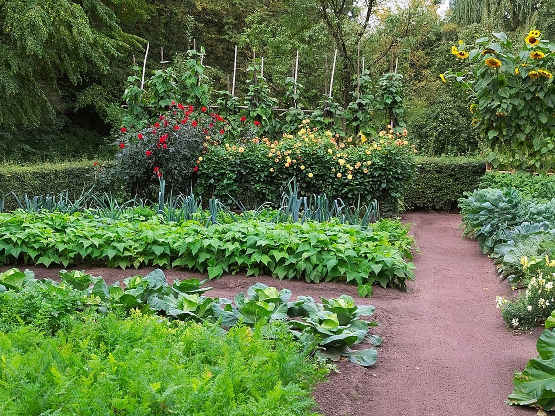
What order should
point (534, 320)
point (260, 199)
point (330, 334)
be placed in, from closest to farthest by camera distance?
point (330, 334) → point (534, 320) → point (260, 199)

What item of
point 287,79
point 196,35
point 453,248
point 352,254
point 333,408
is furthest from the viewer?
point 196,35

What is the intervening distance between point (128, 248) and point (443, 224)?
6728 millimetres

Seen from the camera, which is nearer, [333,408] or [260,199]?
[333,408]

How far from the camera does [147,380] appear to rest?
2157mm

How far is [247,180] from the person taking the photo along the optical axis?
9309mm

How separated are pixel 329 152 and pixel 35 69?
867cm

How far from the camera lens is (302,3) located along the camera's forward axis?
744 inches

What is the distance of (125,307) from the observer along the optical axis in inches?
144

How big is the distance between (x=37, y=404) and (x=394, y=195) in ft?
23.8

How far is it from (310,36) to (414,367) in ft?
54.3

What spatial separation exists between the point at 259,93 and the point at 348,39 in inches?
329

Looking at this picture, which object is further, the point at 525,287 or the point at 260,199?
the point at 260,199

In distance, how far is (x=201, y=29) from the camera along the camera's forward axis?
69.4 feet

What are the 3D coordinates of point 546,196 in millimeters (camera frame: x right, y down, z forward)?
(3769, -155, 8237)

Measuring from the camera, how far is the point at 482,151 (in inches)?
549

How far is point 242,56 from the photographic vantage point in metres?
22.3

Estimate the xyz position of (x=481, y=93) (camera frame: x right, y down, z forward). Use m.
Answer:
(3.56, -2.00, 10.22)

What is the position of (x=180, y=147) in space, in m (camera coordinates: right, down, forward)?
(-1.54, -0.96, 9.06)

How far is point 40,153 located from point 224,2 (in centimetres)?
903

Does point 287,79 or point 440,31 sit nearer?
point 287,79

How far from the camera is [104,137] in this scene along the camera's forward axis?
19.6m

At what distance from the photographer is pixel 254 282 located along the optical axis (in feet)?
17.4
